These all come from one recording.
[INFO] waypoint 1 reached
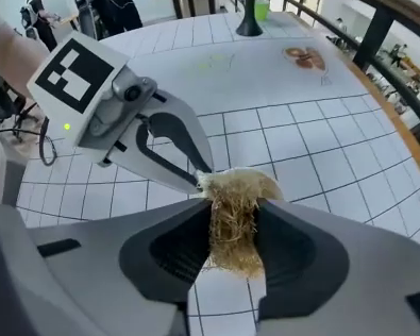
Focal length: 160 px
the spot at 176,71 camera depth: 38.3 cm.
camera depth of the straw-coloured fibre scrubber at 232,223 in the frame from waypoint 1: 9.9 cm.
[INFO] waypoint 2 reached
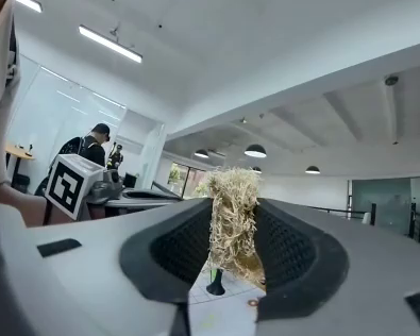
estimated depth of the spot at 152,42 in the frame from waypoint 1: 48.5 cm.
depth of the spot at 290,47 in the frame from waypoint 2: 112.2 cm.
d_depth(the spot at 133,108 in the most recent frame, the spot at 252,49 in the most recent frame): 158.8 cm.
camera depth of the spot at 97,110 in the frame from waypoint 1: 13.3 cm.
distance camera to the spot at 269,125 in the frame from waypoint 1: 27.9 cm.
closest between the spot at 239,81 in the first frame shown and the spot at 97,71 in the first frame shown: The spot at 97,71 in the first frame shown.
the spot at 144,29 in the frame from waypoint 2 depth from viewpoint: 236.2 cm.
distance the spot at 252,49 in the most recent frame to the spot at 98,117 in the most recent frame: 330.9 cm.
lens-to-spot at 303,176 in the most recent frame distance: 638.3 cm.
